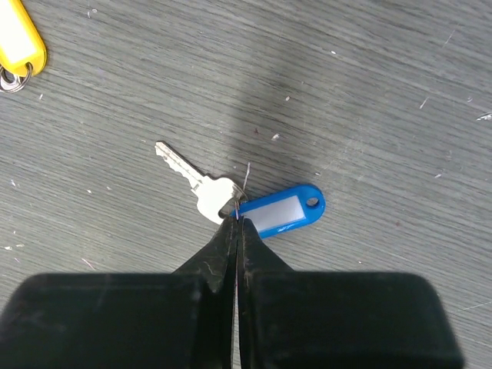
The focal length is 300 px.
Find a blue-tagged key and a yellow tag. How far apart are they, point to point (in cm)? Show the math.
Blue-tagged key: at (294, 207), depth ≈ 14.4 cm
Yellow tag: at (23, 48), depth ≈ 12.8 cm
Offset in the image plane ≈ 13.8 cm
Depth offset = 14.4 - 12.8 = 1.6 cm
Total distance = √(offset in the image plane² + depth offset²) = √(13.8² + 1.6²) = 13.9 cm
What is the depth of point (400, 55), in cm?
11.7
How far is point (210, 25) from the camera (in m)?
0.121
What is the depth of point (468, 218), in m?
0.141
